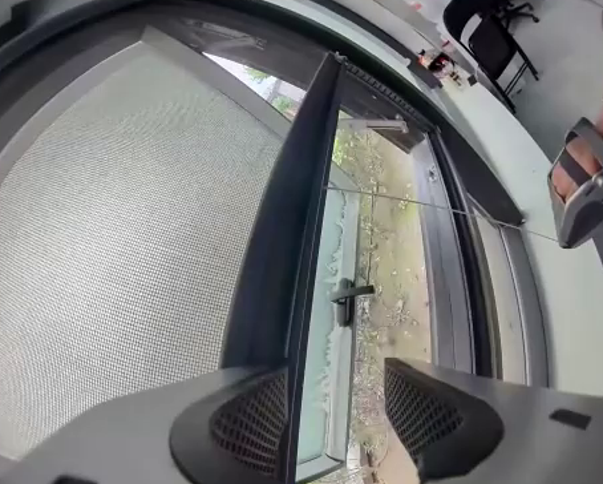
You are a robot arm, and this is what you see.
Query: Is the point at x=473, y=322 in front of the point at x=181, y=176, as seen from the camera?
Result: yes
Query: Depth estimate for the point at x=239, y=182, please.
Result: Around 16.5 inches.
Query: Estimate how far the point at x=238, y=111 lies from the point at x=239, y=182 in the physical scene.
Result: Looks like 8.5 inches.
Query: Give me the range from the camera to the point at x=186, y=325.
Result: The point at x=186, y=325 sits about 10.9 inches away.
